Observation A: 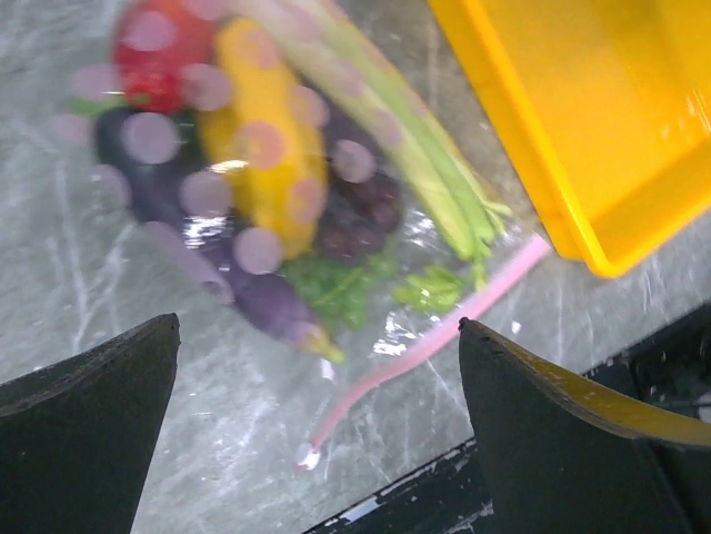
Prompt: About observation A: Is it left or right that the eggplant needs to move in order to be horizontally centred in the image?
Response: right

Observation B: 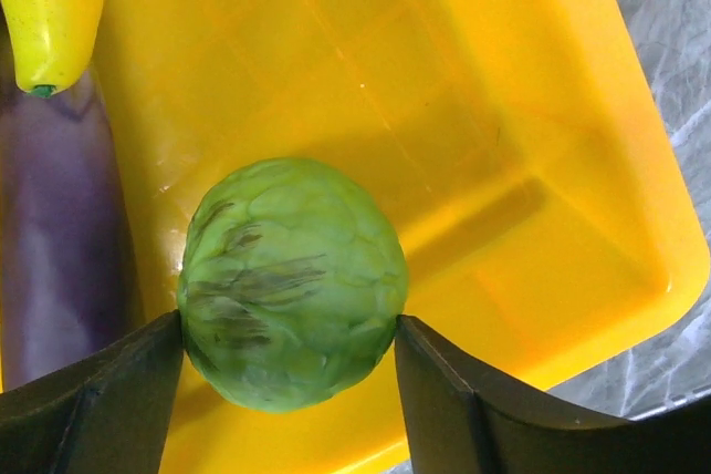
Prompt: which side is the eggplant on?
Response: left

